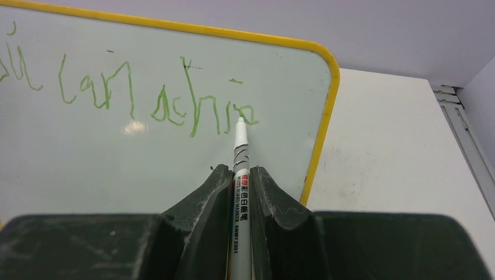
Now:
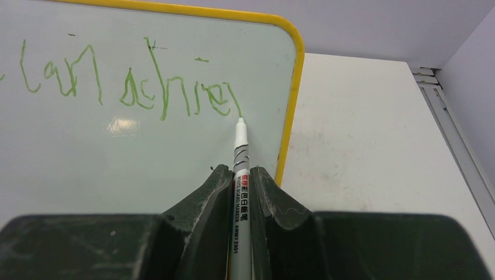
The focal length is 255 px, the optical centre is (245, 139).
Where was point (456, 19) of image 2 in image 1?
[482, 39]
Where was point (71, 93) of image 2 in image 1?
[104, 105]
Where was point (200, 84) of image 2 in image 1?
[232, 105]
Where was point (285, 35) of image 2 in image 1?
[321, 62]
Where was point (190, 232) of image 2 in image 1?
on the gripper
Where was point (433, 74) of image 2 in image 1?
[454, 92]
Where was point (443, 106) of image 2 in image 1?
[464, 126]
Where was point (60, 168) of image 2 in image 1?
[87, 176]
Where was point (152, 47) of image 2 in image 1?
[187, 66]
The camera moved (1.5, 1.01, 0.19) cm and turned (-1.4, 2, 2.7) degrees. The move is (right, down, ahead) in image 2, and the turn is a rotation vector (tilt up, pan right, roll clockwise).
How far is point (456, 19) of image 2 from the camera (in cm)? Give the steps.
In image 1: (482, 39)
Lens distortion: small
Corrected for the turn = (482, 39) rotated by (1.4, -2, -2.7) degrees = (463, 24)
Parallax in x = 463 - 456 = 7 px, too small to triangulate
Depth ~ 51.5 cm
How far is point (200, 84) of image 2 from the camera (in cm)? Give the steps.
In image 1: (232, 105)
Lens distortion: small
Corrected for the turn = (232, 105) rotated by (1.4, -2, -2.7) degrees = (221, 99)
Parallax in x = 221 - 200 = 21 px
Pixels from centre = 221 - 245 = -24 px
Depth = (focal length * move right - pixels from centre * move ahead) / parallax = (255 * 1.5 - (-24) * 0.19) / 21 = (382.5 - (-4.56)) / 21 = 387.06 / 21 = 18.4 cm
